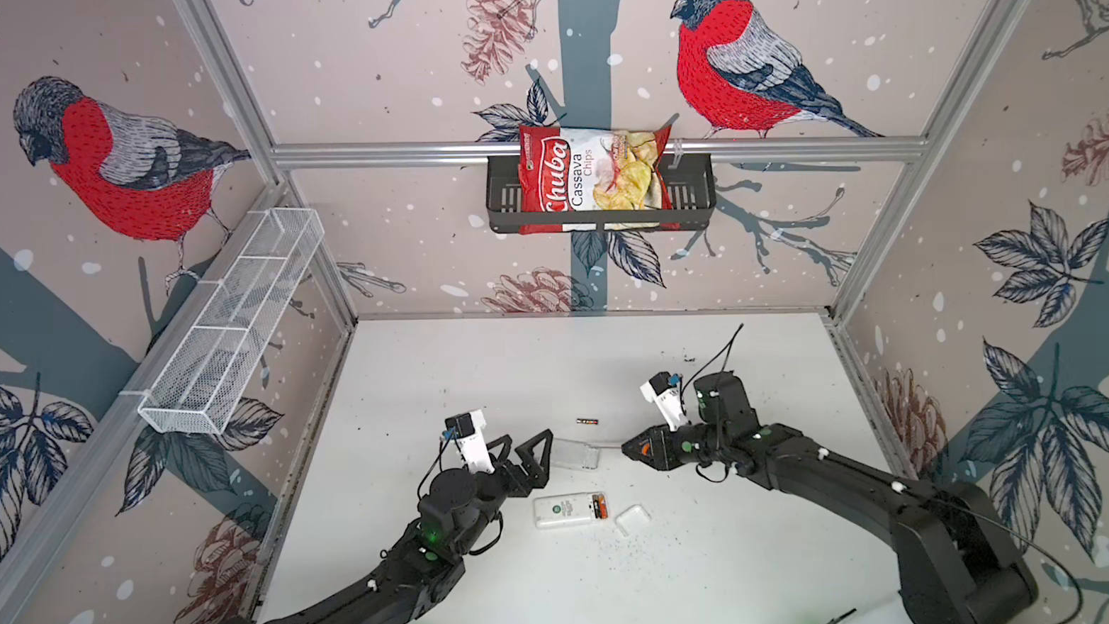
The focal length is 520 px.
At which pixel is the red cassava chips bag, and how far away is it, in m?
(561, 169), 0.884 m
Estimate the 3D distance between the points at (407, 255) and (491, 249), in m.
0.184
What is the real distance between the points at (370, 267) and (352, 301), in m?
0.119
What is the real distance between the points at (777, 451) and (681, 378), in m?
0.198
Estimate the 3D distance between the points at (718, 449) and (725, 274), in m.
0.626
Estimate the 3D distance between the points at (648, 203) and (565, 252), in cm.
30.6
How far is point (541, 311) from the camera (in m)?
1.272
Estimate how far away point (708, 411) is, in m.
0.726
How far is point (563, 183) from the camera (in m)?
0.891
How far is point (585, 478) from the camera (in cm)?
96.1
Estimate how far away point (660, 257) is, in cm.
118.2
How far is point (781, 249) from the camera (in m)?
1.155
